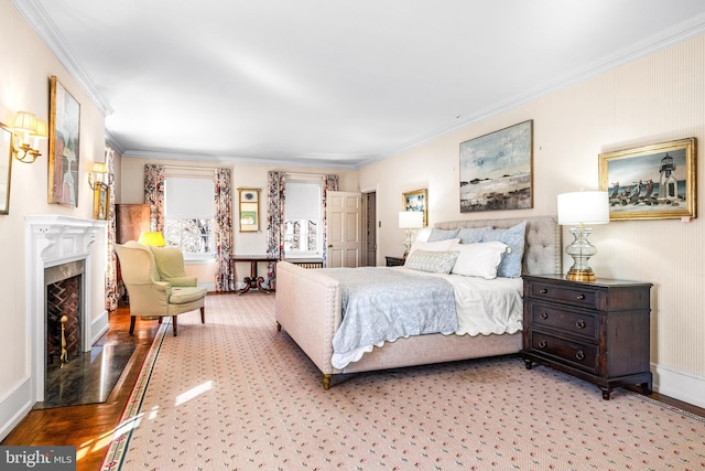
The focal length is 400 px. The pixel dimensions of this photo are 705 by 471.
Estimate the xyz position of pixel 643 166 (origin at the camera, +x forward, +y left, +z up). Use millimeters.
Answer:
(3078, -2221, 529)

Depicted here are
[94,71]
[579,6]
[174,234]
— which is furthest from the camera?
[174,234]

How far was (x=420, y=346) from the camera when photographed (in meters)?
3.27

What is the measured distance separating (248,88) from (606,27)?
3.09 metres

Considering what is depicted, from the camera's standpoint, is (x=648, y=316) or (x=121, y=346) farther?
(x=121, y=346)

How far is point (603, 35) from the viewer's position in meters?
2.96

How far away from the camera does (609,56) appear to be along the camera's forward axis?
329 cm

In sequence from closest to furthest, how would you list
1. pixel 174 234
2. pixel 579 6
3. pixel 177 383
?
pixel 579 6, pixel 177 383, pixel 174 234

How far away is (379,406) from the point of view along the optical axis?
2680 mm

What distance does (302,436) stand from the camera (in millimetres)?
2279

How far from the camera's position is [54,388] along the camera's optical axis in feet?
9.75

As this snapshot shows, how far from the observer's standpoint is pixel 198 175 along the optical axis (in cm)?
771

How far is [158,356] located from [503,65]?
4.07 meters

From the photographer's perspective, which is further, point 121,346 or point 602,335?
point 121,346

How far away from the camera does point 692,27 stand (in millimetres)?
2760

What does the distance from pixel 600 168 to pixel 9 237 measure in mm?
4288

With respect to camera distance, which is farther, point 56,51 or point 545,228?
point 545,228

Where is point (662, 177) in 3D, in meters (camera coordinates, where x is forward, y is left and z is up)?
(2.97, -2.28, 0.43)

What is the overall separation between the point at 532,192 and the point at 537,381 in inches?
74.8

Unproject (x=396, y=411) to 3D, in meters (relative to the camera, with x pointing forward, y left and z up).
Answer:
(2.59, -0.28, -1.13)

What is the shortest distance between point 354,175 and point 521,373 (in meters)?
6.06

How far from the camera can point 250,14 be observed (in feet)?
8.78

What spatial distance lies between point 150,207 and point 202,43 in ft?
15.3
